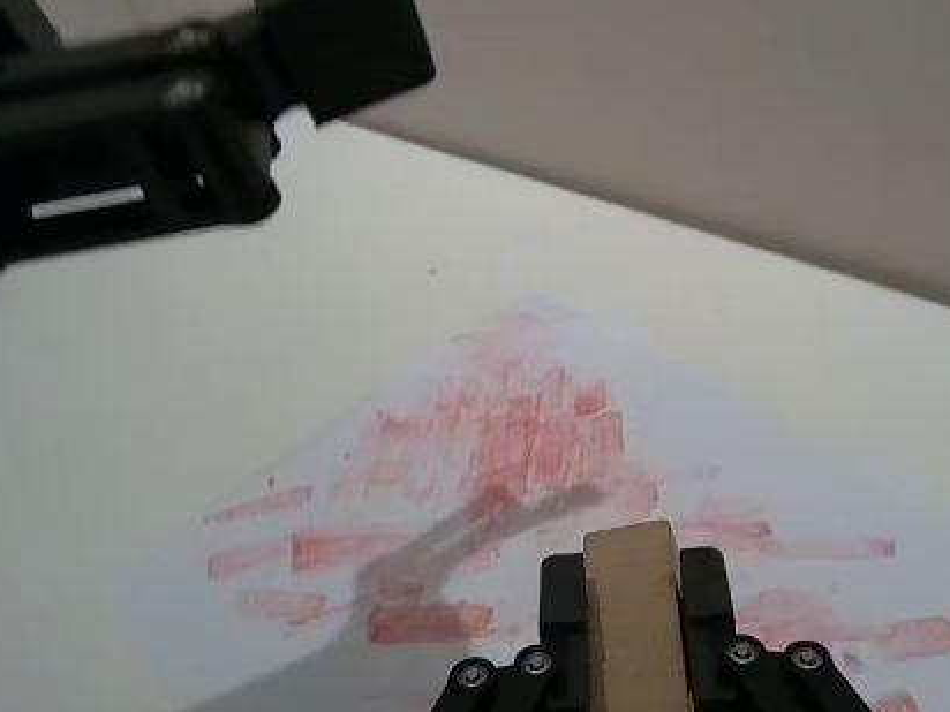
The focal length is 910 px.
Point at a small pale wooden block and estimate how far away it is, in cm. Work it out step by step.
Position in the image: (639, 641)
Endpoints: (589, 650), (681, 640)
Size in the image = √((681 − 589)² + (650 − 640)²) = 93 px
True size ≈ 1.6 cm
Distance from the camera = focal length × true size ÷ size in the image = 910 × 1.6 ÷ 93 = 15.7 cm
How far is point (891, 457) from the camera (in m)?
0.31
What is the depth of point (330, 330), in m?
0.42
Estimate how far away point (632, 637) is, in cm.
15.5
